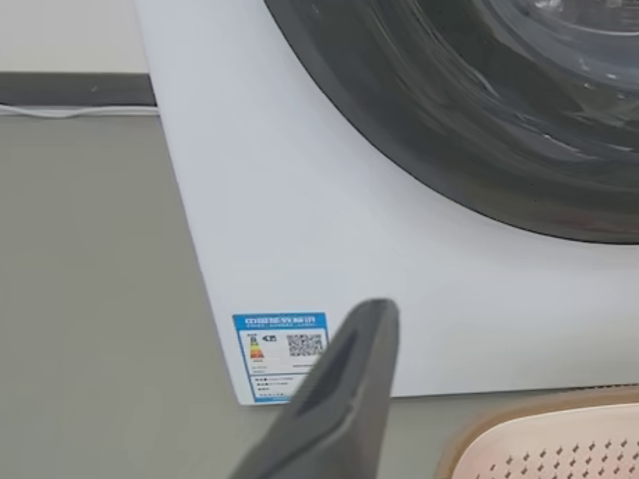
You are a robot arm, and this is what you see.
Compared to the basket located at (521, 462), how much farther from the lens is point (160, 216) (millimetres)? Format: JSON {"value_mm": 396}
Please tell me the depth of point (476, 242) as seen from the camera. Use millimetres. Format: JSON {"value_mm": 476}
How far into the scene is point (171, 85), counting from the camera (millimetres)? Format: JSON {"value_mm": 426}
So how far away from us is point (454, 146) in this picture (millimetres)? Format: JSON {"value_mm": 403}
